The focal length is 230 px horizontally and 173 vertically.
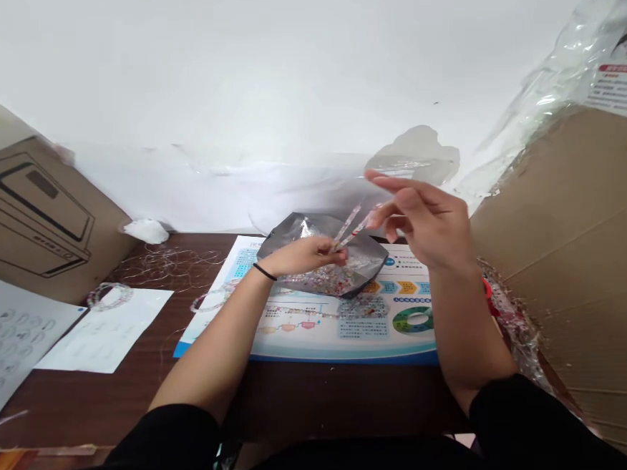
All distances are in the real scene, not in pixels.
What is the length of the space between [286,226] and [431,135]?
309 mm

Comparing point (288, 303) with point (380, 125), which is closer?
point (380, 125)

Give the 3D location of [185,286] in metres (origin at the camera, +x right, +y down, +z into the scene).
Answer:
(-0.227, 0.123, 0.453)

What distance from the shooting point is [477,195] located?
374 millimetres

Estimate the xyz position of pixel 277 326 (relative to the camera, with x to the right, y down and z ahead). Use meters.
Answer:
(-0.056, 0.194, 0.379)

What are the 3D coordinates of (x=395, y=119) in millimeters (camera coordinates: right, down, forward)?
(105, -199, 280)

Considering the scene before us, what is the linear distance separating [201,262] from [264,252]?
0.472 ft

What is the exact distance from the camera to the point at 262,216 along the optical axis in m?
0.446

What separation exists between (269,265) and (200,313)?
19.8 centimetres

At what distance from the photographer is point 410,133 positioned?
29.0 centimetres

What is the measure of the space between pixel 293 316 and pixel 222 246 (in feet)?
0.821

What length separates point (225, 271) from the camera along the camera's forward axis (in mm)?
466

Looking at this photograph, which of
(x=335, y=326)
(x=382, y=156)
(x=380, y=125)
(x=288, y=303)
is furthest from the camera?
(x=288, y=303)

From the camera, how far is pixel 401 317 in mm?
369

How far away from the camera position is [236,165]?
369 millimetres

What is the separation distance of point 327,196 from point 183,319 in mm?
355

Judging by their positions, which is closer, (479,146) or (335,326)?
(479,146)

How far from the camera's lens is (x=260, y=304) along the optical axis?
1.000ft

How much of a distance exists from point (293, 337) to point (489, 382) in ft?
0.852

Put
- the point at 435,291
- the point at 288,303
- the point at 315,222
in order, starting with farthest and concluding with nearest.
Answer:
the point at 315,222
the point at 288,303
the point at 435,291

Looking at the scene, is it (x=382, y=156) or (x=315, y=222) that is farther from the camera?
(x=315, y=222)

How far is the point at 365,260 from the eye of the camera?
438 millimetres

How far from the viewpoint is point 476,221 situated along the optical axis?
414 millimetres
